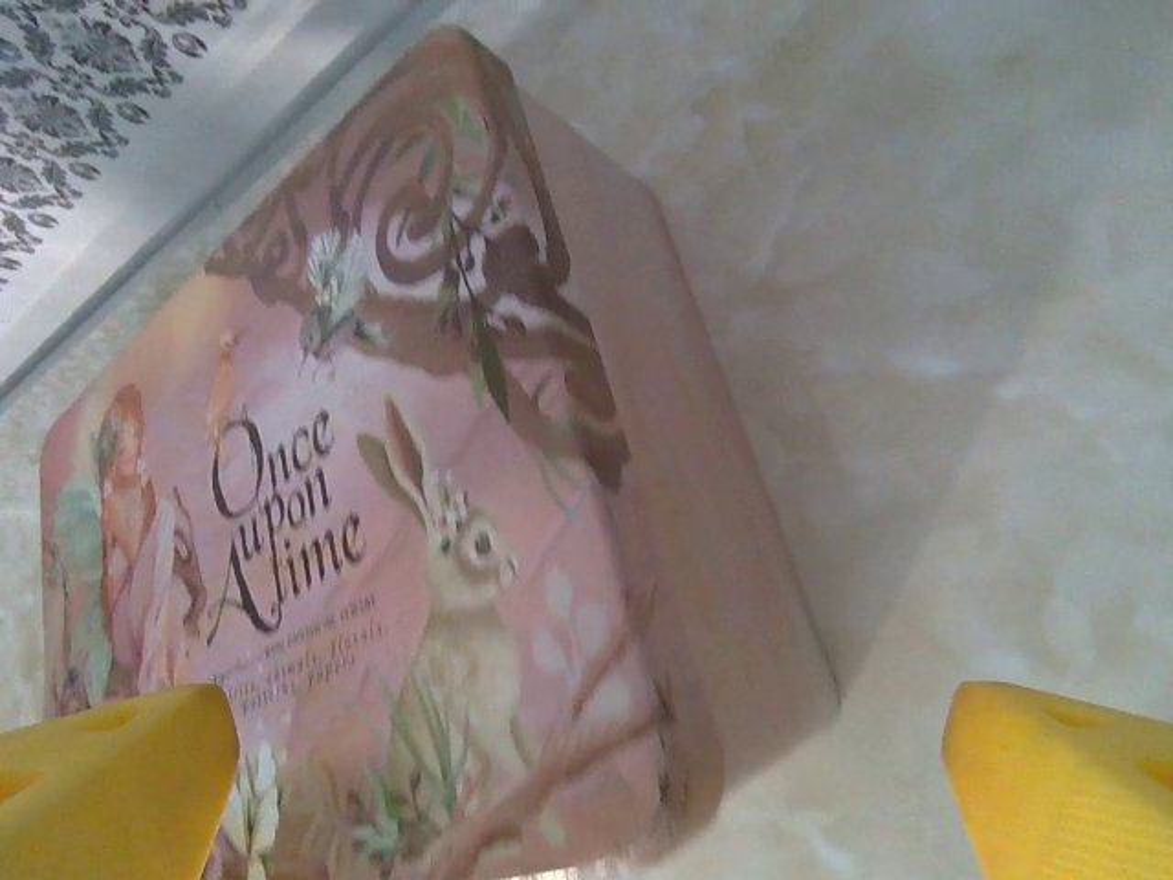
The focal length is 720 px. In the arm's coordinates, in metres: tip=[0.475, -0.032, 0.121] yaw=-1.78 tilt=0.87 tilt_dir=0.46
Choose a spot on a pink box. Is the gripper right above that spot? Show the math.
Pink box: pixel (446, 514)
Spot straight below the gripper: (694, 694)
Offset right in the image ≈ -0.050 m
Offset up in the image ≈ 0.031 m
Image right, in the arm's axes = (cos(yaw), sin(yaw)) = (cos(-1.78), sin(-1.78)) = (-0.208, -0.978)
Image up, in the arm's axes = (-sin(yaw), cos(yaw)) = (0.978, -0.208)
Move = offset right × image right + offset up × image up = -0.050 × (-0.208, -0.978) + 0.031 × (0.978, -0.208) = (0.041, 0.042) m
Goal = tip + move = (0.475, -0.032) + (0.041, 0.042) = (0.516, 0.010) m
Length of the move = √(0.041² + 0.042²) = 0.059 m
Lined up (within 0.02 m)? 0.059 ≥ 0.02, so no
